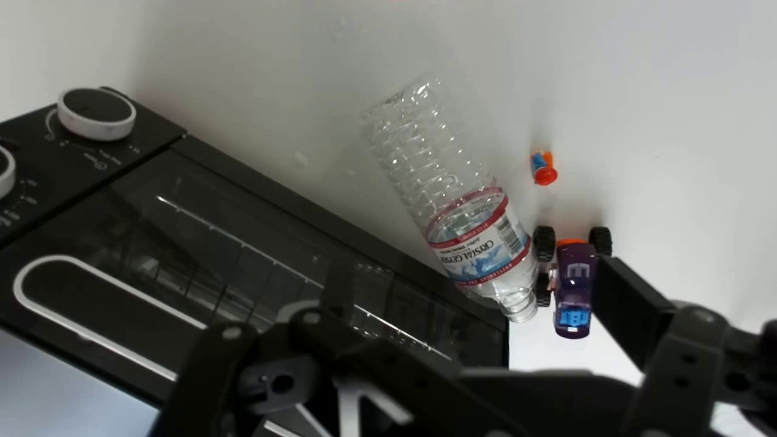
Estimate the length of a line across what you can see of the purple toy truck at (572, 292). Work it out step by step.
Real size ≈ 7.3 cm
Opposite edges: (572, 239), (572, 338)
Size in pixels = 338 − 239 = 99 px
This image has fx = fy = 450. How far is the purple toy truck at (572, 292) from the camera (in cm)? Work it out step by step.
Depth = focal length × real size ÷ size in pixels = 450 × 7.3 ÷ 99 = 33.2 cm
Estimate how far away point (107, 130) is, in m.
0.295
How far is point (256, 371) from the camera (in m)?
0.106
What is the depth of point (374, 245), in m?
0.340
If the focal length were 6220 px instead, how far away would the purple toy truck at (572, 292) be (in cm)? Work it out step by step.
Depth = focal length × real size ÷ size in pixels = 6220 × 7.3 ÷ 99 = 458.6 cm
